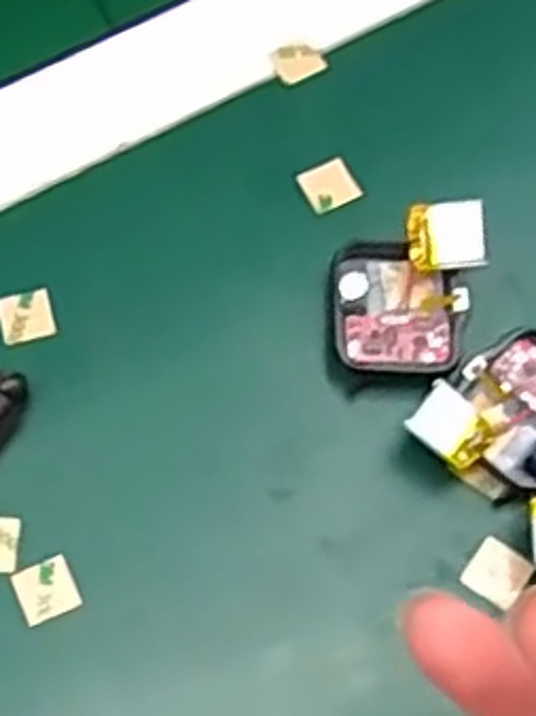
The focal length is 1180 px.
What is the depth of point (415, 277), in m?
0.338
